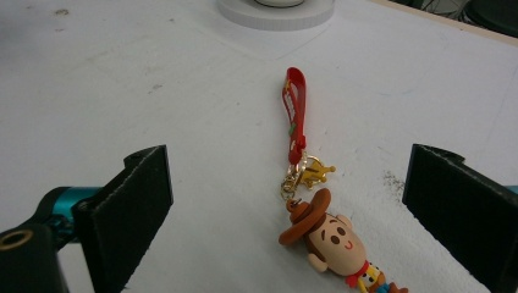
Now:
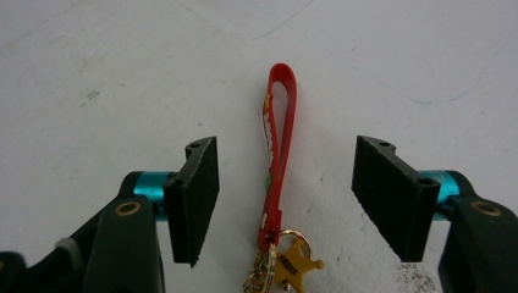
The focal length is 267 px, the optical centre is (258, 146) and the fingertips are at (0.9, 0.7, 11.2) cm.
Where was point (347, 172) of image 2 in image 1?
[342, 130]
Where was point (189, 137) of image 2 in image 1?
[231, 110]
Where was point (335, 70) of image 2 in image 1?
[327, 77]
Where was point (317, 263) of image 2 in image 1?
[331, 168]
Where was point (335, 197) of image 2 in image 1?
[336, 142]
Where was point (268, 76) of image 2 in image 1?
[285, 74]
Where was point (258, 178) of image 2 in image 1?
[282, 132]
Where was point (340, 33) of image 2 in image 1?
[328, 59]
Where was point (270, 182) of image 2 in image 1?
[294, 126]
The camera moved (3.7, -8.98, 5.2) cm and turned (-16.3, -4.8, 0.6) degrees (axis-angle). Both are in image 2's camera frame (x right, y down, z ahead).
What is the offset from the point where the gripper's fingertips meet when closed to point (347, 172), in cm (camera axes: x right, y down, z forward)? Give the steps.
Match in image 1: (342, 130)
Lens distortion: small
With the camera's turn undone = (342, 130) rotated by (16.3, 4.8, -0.6) degrees = (373, 47)
Disparity in y = 47 − 172 = -125 px
Pixels from centre = 47 − 146 = -99 px
Depth = (focal length × move down − pixels from centre × move ahead) ÷ disparity = (267 × (-8.98) − (-99) × 5.2) ÷ (-125) = (-2397.66 − (-514.8)) ÷ (-125) = -1882.86 ÷ (-125) = 15.1 cm
Right of the camera = (x − centre x) × depth ÷ focal length = (347 − 258) × 15.1 ÷ 267 = 5.0 cm
Down from the camera = (y − centre y) × depth ÷ focal length = (172 − 146) × 15.1 ÷ 267 = 1.5 cm
Offset = (right, down, depth) − fingertips = (5.0, 1.5, 15.1) − (0.9, 0.7, 11.2) = (4.1, 0.8, 3.9) cm
Between the fingers? no
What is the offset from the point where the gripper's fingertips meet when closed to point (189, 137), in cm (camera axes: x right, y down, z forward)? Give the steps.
Match in image 1: (231, 110)
Lens distortion: small
With the camera's turn undone = (231, 110) rotated by (16.3, 4.8, -0.6) degrees = (251, 28)
Disparity in y = 28 − 137 = -109 px
Pixels from centre = 28 − 146 = -118 px
Depth = (focal length × move down − pixels from centre × move ahead) ÷ disparity = (267 × (-8.98) − (-118) × 5.2) ÷ (-109) = (-2397.66 − (-613.6)) ÷ (-109) = -1784.06 ÷ (-109) = 16.4 cm
Right of the camera = (x − centre x) × depth ÷ focal length = (189 − 258) × 16.4 ÷ 267 = -4.2 cm
Down from the camera = (y − centre y) × depth ÷ focal length = (137 − 146) × 16.4 ÷ 267 = -0.6 cm
Offset = (right, down, depth) − fingertips = (-4.2, -0.6, 16.4) − (0.9, 0.7, 11.2) = (-5.1, -1.3, 5.2) cm
Between the fingers? no
